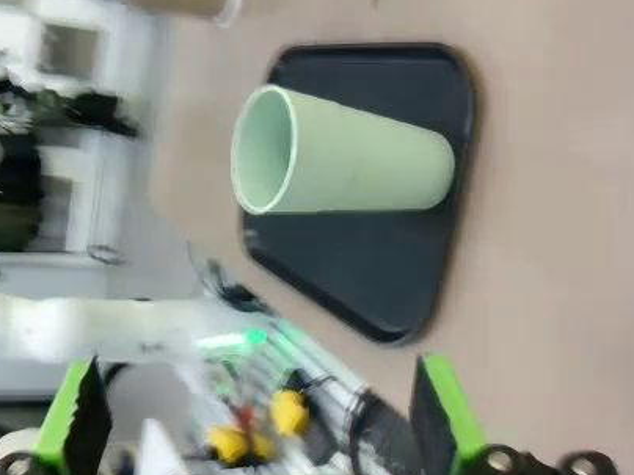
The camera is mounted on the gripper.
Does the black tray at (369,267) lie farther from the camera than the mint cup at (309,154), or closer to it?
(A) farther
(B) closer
(A)
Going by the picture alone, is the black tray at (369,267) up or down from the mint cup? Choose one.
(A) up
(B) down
(B)
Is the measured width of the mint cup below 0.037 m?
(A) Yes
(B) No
(B)
